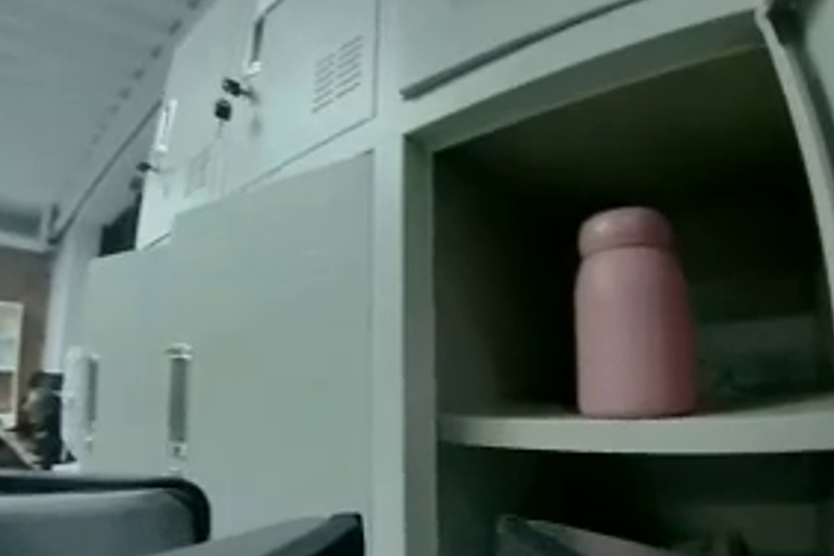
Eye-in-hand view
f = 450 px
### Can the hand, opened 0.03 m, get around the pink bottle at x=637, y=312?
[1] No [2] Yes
[1]

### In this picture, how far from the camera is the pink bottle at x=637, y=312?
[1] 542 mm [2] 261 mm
[2]

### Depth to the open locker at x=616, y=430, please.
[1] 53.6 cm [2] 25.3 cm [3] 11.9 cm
[2]

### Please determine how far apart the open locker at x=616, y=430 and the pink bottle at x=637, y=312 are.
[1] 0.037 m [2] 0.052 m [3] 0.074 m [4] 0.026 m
[3]

